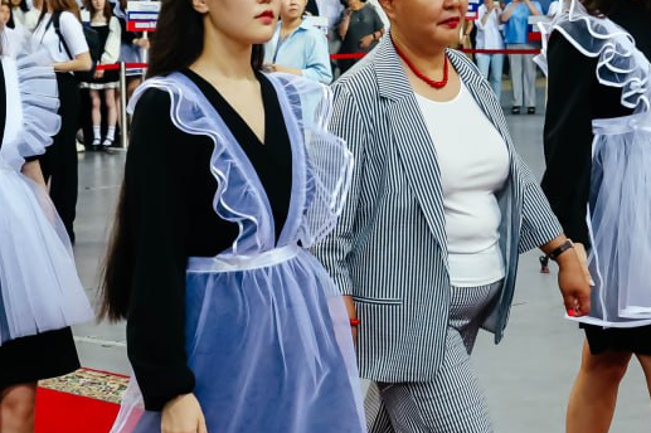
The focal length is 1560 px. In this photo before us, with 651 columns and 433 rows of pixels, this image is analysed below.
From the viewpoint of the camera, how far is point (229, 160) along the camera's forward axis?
270 cm

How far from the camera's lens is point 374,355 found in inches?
120

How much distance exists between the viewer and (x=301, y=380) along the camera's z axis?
106 inches

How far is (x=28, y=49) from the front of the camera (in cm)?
380

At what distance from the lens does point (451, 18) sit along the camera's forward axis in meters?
3.11

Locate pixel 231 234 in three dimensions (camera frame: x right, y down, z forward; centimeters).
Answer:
(-17, 3, 273)

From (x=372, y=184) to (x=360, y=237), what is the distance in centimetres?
11

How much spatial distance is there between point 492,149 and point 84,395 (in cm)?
259

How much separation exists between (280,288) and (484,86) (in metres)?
0.83

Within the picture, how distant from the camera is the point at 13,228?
138 inches

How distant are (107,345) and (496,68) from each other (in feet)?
39.6

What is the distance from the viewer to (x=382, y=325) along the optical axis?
3062mm

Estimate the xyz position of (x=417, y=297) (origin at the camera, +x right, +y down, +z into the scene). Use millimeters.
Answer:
(178, 157, 3068)

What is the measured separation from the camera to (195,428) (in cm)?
263

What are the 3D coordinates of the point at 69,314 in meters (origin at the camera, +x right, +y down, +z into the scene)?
(-0.58, 0.22, 3.54)

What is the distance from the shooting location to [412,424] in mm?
3139

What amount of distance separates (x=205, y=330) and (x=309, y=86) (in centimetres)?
63

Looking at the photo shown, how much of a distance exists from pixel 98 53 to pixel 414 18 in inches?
389
